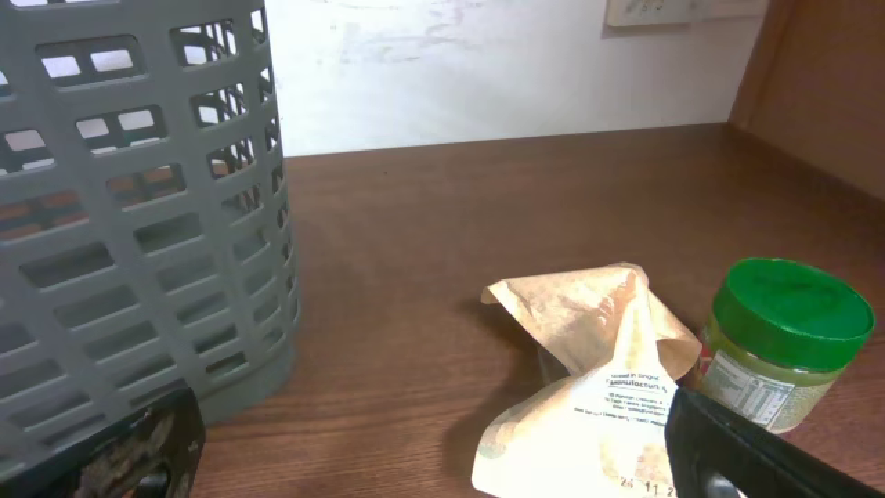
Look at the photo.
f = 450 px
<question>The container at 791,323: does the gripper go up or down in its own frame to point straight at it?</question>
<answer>You'd move down.</answer>
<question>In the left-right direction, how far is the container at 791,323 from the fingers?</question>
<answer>About 6.8 in to the right.</answer>
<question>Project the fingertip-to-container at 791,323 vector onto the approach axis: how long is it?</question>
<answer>4.5 in more.</answer>
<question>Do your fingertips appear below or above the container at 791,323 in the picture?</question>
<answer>In the picture, the fingertips are below the container at 791,323.</answer>
